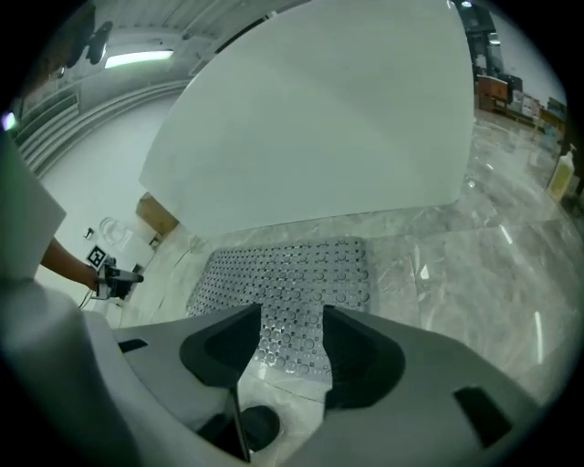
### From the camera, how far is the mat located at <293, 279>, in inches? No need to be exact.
It's 15 inches away.

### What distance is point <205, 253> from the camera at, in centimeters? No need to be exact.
Looks like 71 centimeters.

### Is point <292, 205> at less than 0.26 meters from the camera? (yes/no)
No.

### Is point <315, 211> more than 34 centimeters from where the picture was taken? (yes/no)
Yes.

